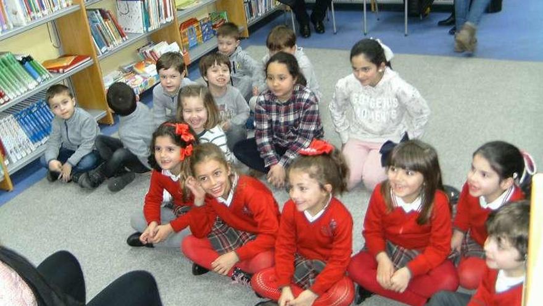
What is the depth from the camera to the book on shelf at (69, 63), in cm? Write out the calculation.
Edges: (46, 69), (90, 56)
True size across the line of sight ≈ 30.6 cm
Size in the image = √((90 - 46)² + (69 - 56)²) = 46 px
Focal length ≈ 550 px
Depth = focal length · true size / size in the image = 550 · 30.6 / 46 = 365.9 cm
